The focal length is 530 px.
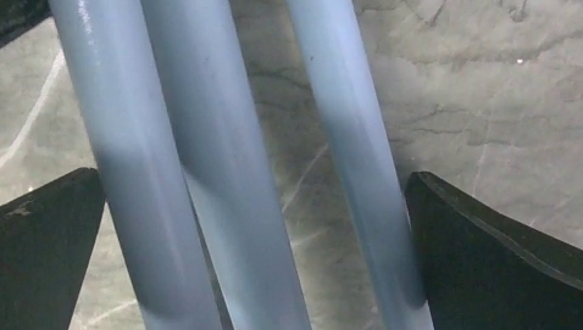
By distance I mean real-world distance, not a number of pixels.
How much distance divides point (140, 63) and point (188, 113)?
0.023m

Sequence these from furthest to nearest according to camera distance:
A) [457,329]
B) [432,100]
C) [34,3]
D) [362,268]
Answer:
1. [362,268]
2. [432,100]
3. [457,329]
4. [34,3]

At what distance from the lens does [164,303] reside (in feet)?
0.315

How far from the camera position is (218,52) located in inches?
4.25

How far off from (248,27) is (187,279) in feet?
0.224

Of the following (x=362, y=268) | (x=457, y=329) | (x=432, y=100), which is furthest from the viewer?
(x=362, y=268)

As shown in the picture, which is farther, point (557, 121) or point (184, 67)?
point (557, 121)

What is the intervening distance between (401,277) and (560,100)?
0.206ft

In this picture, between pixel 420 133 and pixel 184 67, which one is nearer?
pixel 184 67

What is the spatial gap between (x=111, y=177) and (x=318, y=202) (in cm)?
7.9

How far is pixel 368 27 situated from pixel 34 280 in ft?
0.315

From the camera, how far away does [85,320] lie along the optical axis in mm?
191

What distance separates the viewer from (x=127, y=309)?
7.36 inches

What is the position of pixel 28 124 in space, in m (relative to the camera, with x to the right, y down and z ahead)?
(-0.078, -0.012, 0.152)

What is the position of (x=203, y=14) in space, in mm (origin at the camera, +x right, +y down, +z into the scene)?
(-18, -31, 105)

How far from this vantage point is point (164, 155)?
92 millimetres

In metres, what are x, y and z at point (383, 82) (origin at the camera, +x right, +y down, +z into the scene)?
(0.024, -0.022, 0.140)

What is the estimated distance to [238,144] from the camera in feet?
0.371

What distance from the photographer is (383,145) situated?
12.2 centimetres

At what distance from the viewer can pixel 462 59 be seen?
135mm

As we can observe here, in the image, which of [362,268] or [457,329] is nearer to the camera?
[457,329]

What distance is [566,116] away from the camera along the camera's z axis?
0.142 metres

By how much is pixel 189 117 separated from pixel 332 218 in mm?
68
